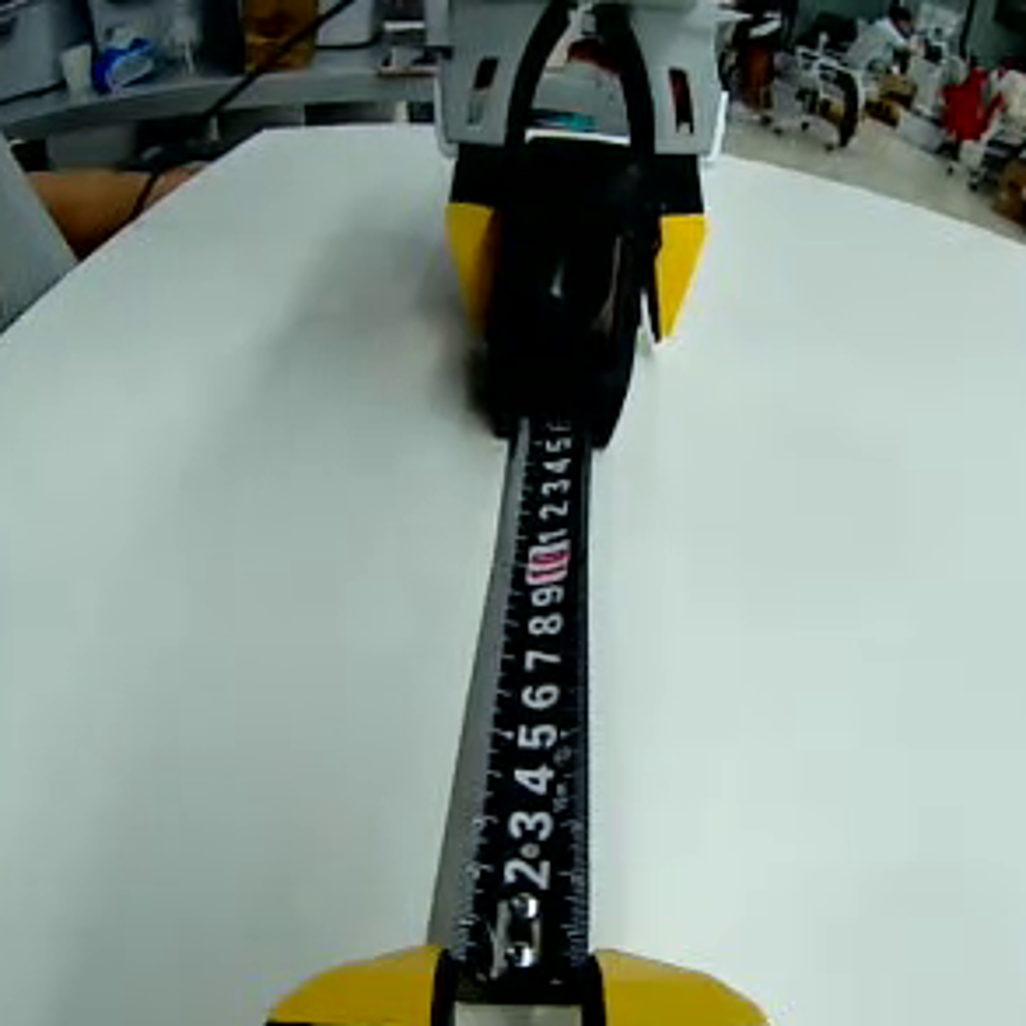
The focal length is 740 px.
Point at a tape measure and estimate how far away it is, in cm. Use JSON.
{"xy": [527, 915], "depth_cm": 12.9}
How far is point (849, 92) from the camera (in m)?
3.22
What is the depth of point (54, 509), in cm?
19.7
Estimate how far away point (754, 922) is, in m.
0.14
